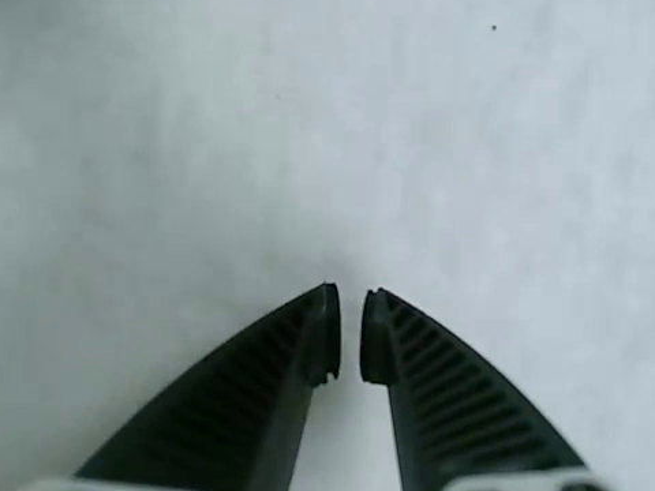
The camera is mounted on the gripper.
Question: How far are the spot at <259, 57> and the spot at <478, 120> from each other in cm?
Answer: 4.9 centimetres

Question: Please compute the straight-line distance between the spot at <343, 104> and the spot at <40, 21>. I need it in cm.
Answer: 6.8 centimetres

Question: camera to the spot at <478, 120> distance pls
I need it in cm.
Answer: 13.1 centimetres

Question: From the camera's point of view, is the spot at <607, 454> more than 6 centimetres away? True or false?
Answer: true

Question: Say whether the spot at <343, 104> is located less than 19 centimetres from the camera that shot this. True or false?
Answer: true

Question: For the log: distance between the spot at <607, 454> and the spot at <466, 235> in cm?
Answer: 5.5 centimetres

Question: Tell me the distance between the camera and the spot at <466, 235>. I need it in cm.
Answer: 13.0 centimetres

